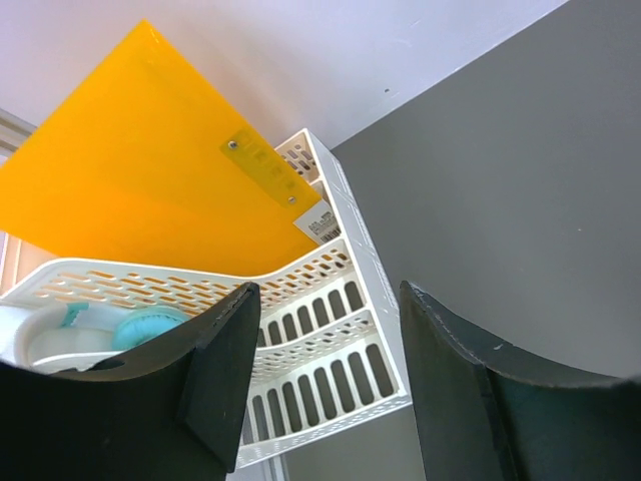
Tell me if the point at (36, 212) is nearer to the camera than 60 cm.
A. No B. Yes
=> B
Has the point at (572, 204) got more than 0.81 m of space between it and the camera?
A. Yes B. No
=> B
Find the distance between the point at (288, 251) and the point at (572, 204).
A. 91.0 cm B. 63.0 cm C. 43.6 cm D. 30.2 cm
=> D
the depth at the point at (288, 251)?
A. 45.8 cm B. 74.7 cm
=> A
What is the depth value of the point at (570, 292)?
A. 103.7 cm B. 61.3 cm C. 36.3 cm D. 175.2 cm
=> C
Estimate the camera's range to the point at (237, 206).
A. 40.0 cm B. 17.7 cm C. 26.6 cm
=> A
